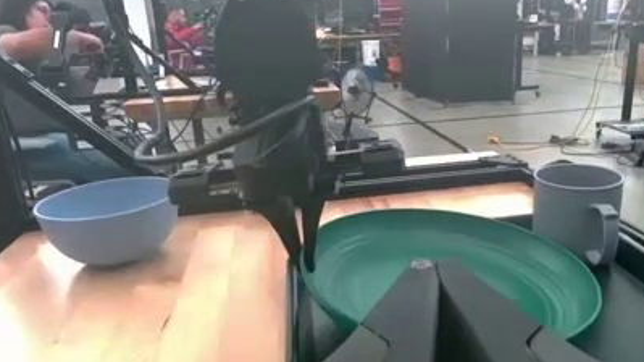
Operator: Given the spot at pixel (x=428, y=37) and the spot at pixel (x=263, y=264), return the one farther from the camera.
Robot: The spot at pixel (x=428, y=37), it's more distant.
Operator: Check which of the spot at pixel (x=501, y=160) and the spot at pixel (x=393, y=218) is farther from the camera.
Robot: The spot at pixel (x=501, y=160), it's more distant.
Operator: Measure how far the spot at pixel (x=263, y=264) and the spot at pixel (x=191, y=330) are from each other. Roughly is fine.
Robot: I'd say 14 cm.
Operator: What's the z-distance of the spot at pixel (x=281, y=325) from the camera? Roughly is fine.
Robot: That's 46 cm.
Operator: Estimate depth: the spot at pixel (x=191, y=330). Roughly is fine.
Robot: Looks like 47 cm.
Operator: What distance is the spot at pixel (x=104, y=134) from the camera at? Roughly is fine.
Robot: The spot at pixel (x=104, y=134) sits about 73 cm away.
